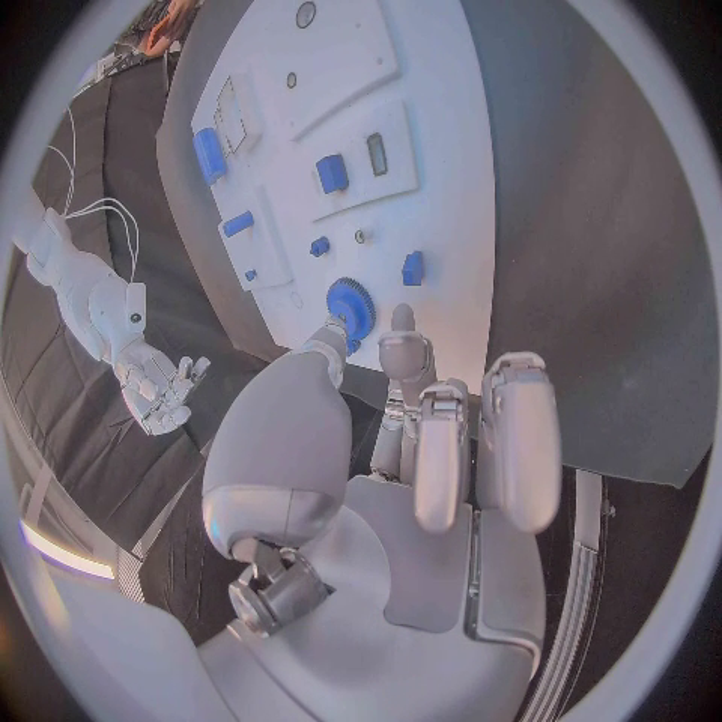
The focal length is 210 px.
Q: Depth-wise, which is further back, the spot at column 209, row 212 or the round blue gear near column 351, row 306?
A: spot at column 209, row 212
